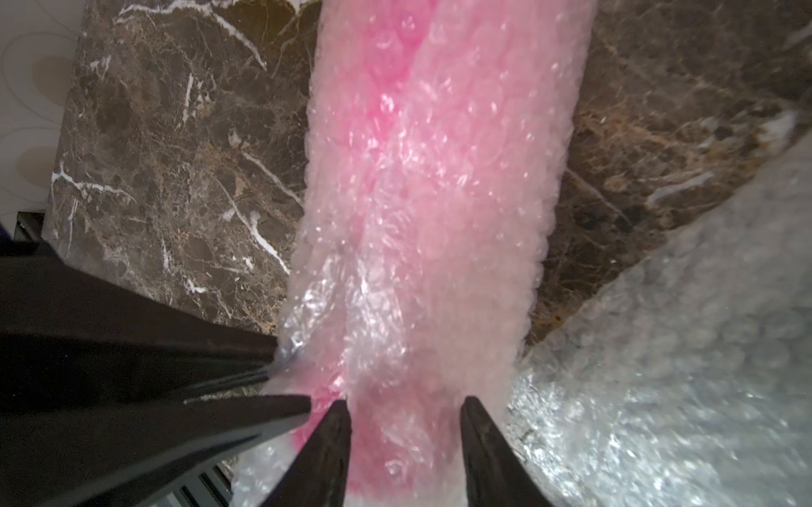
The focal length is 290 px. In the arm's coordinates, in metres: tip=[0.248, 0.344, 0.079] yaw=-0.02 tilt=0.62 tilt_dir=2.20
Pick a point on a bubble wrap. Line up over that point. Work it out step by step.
Bubble wrap: pixel (661, 405)
Where the gripper would land: (454, 353)
Error right in the picture ≈ 0.088 m
Error up in the picture ≈ -0.007 m
Picture right, in the arm's axes = (cos(yaw), sin(yaw)) = (cos(-0.02), sin(-0.02)) = (1.000, -0.020)
Picture up, in the arm's axes = (-sin(yaw), cos(yaw)) = (0.020, 1.000)
Move = error right · picture right + error up · picture up = 0.088 · (1.000, -0.020) + (-0.007) · (0.020, 1.000) = (0.088, -0.009) m
Goal = tip + move = (0.248, 0.344) + (0.088, -0.009) = (0.336, 0.335) m
Distance to move = √(0.088² + (-0.009)²) = 0.088 m
Lined up before the move (within 0.02 m)? 0.088 ≥ 0.02, so no
